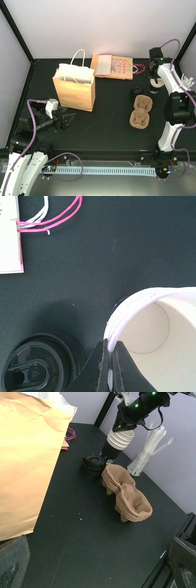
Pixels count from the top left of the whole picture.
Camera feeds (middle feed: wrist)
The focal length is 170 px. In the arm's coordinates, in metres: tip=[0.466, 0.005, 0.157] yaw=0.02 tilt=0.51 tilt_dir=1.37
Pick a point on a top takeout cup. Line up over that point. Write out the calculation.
Top takeout cup: at (182, 333)
Going straight down, the gripper lands at: (110, 348)
Gap right in the picture ≈ 0.070 m
Gap up in the picture ≈ -0.002 m
Picture right, in the arm's axes = (cos(yaw), sin(yaw)) = (cos(0.02), sin(0.02)) = (1.000, 0.020)
Picture up, in the arm's axes = (-sin(yaw), cos(yaw)) = (-0.020, 1.000)
Move = gap right × picture right + gap up × picture up = 0.070 × (1.000, 0.020) + (-0.002) × (-0.020, 1.000) = (0.070, -0.001) m
New position = tip + move = (0.466, 0.005) + (0.070, -0.001) = (0.536, 0.004) m
Length of the move = √(0.070² + (-0.001)²) = 0.070 m
Lined up already (within 0.02 m)? 0.070 ≥ 0.02, so no
